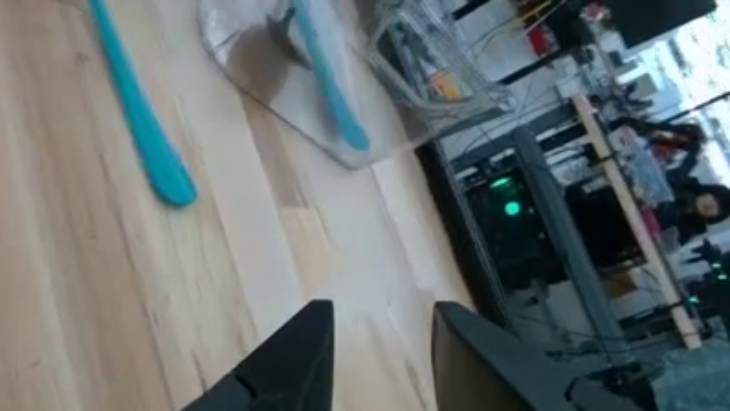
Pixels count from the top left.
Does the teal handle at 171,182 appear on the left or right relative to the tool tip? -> left
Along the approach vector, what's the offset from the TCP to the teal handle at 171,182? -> 13.7 centimeters
